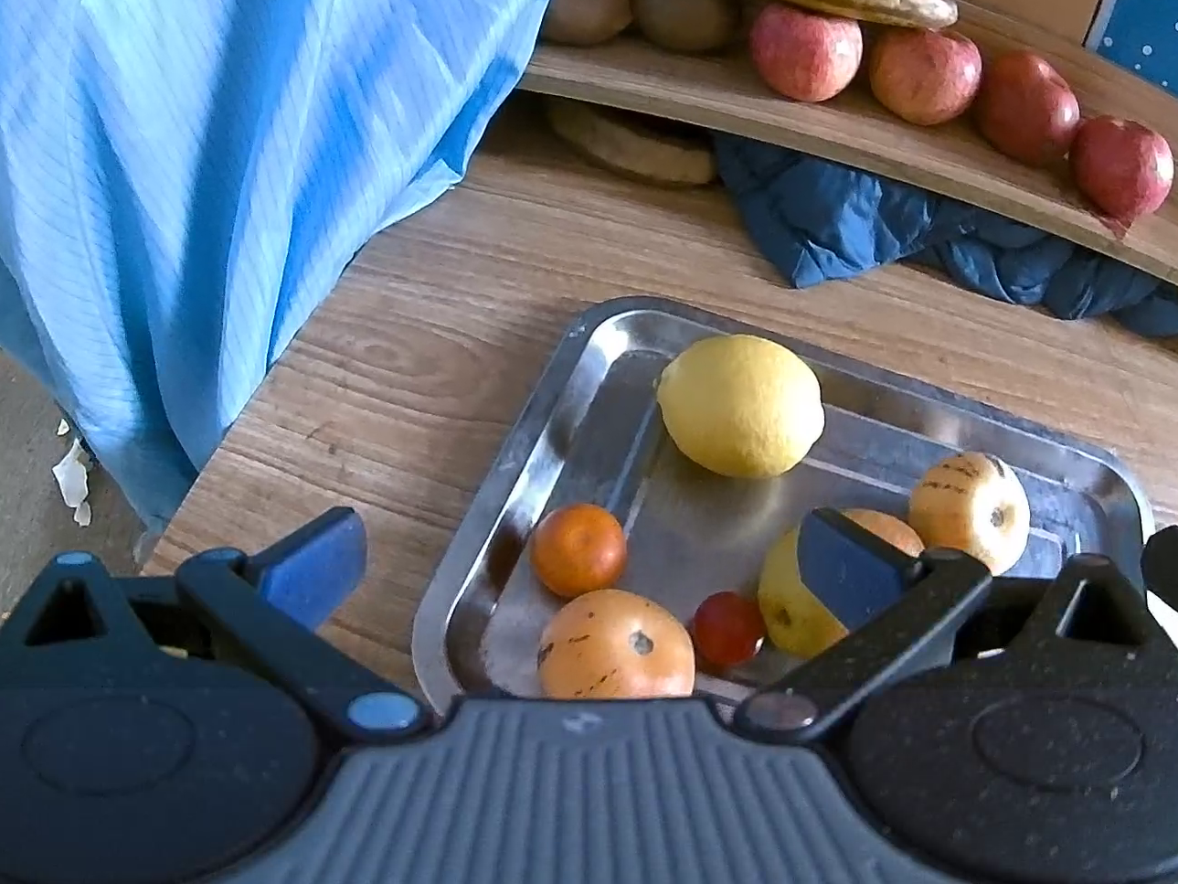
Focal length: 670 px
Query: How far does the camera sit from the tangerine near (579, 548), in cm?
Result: 21.0
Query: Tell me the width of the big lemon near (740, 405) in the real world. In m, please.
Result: 0.060
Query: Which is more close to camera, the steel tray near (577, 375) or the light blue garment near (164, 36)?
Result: light blue garment
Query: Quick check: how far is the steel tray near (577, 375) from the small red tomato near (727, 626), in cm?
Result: 11.6
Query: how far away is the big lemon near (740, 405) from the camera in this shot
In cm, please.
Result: 22.6
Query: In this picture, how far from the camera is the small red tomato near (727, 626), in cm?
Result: 20.1
